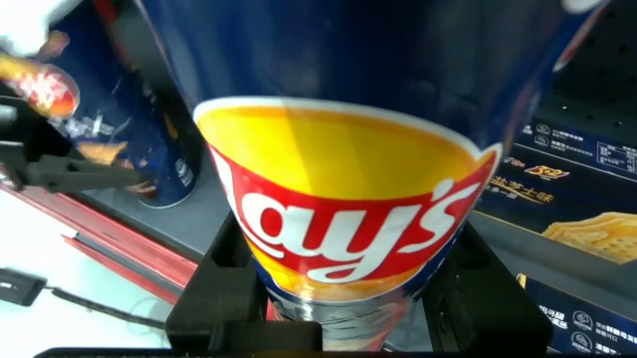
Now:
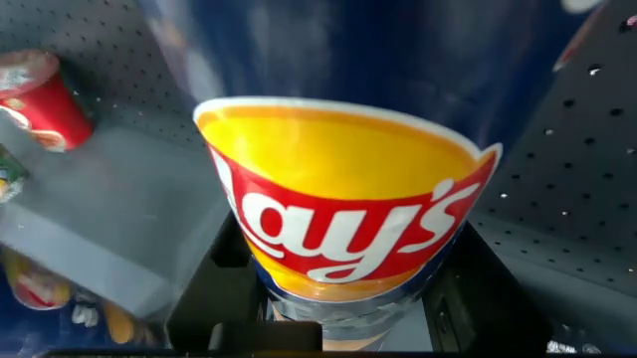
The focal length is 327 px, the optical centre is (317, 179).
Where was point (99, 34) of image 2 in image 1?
out of view
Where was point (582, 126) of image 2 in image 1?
out of view
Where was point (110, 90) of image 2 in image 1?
out of view
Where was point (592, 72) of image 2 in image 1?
out of view
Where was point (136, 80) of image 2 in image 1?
out of view
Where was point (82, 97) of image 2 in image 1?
out of view
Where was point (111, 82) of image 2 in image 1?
out of view
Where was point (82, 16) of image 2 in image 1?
out of view
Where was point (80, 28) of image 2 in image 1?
out of view
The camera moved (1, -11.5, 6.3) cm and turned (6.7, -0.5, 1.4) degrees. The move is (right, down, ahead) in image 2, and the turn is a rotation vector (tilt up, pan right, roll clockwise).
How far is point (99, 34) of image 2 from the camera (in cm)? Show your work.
Same point in image 1: out of view, so can't triangulate
Depth ≈ 36.0 cm
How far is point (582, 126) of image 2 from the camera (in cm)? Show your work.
Same point in image 1: out of view, so can't triangulate
Depth ≈ 19.1 cm
